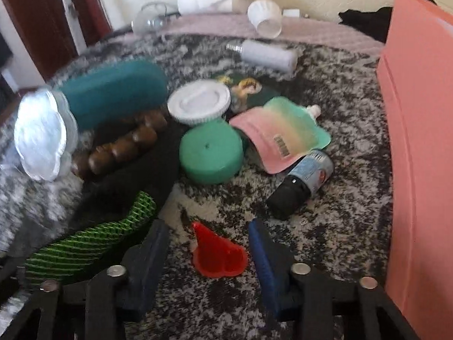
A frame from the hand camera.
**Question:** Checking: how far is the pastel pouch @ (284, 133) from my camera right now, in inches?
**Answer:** 7.5 inches.

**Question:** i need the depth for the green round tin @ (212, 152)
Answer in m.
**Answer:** 0.187 meters.

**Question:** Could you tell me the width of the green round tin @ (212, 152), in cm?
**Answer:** 5.4 centimeters.

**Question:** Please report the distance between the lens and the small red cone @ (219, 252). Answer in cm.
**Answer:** 13.3 centimeters.

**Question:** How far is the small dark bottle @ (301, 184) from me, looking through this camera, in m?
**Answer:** 0.154 meters.

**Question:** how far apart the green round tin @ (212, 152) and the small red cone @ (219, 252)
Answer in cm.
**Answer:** 8.3 centimeters.

